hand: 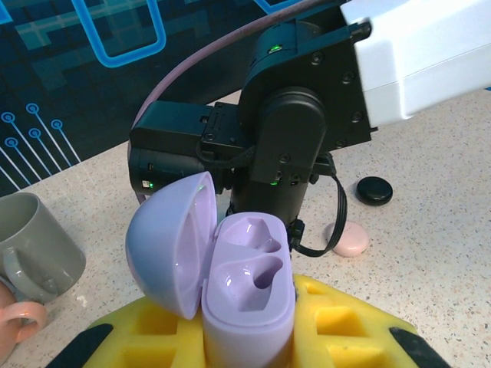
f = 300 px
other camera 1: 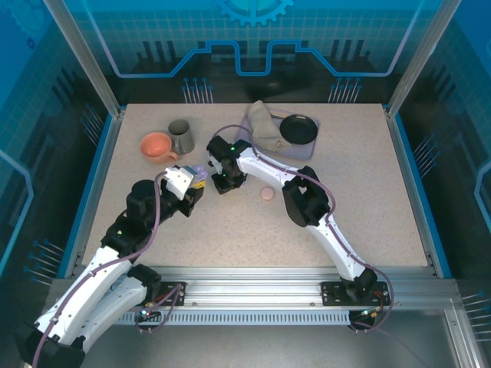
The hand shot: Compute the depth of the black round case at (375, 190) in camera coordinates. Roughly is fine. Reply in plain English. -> 42 cm from the camera.
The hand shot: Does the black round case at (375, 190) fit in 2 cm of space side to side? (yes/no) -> No
